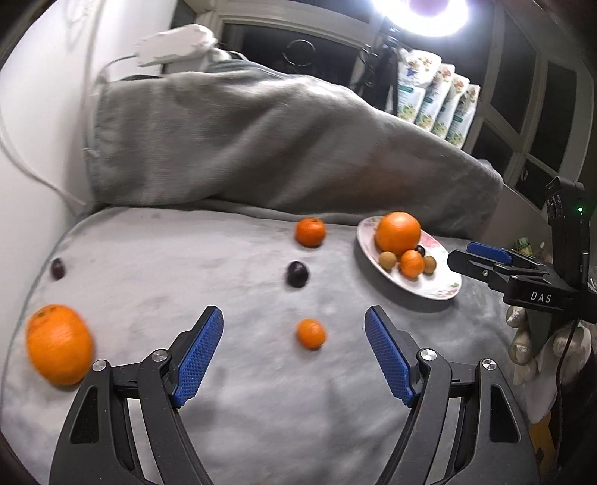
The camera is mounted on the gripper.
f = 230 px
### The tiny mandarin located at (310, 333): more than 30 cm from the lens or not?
No

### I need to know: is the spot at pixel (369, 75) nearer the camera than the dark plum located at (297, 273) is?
No

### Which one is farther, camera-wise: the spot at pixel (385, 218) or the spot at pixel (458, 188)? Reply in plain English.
The more distant is the spot at pixel (458, 188).

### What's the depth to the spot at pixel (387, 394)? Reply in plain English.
It's about 16.2 cm away.

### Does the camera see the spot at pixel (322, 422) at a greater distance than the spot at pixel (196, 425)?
Yes

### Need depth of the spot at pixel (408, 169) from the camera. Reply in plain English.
Around 33.2 cm.

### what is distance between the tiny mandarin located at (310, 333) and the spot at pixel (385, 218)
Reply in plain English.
Straight line: 20.4 cm.

